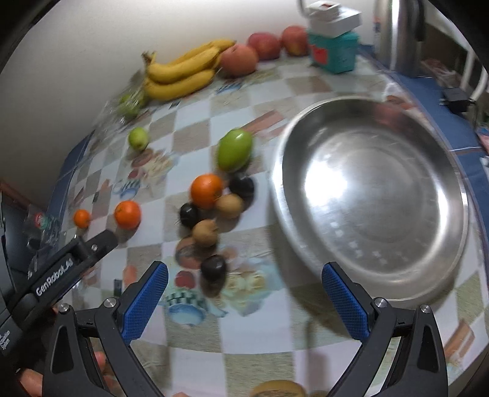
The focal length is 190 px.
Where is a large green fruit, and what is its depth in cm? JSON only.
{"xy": [235, 148], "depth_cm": 18.9}
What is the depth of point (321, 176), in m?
0.183
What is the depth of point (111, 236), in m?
0.139
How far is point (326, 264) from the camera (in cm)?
10.3
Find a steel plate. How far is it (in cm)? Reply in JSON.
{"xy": [369, 192], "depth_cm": 16.3}
